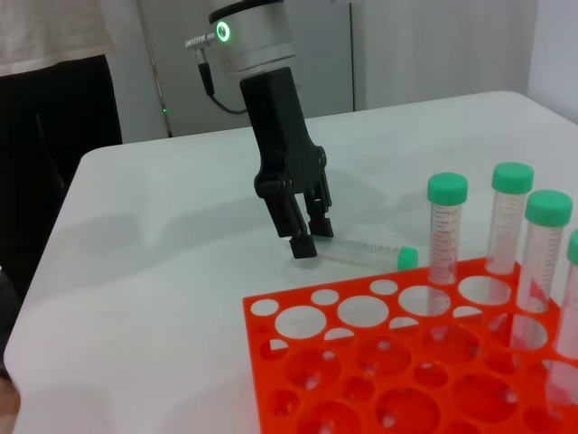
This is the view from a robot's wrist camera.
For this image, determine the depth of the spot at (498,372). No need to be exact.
29 cm

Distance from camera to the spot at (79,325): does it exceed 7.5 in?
yes

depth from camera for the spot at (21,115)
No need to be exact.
98 cm

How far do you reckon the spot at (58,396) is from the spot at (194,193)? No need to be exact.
28 cm

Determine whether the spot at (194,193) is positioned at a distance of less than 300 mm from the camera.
no

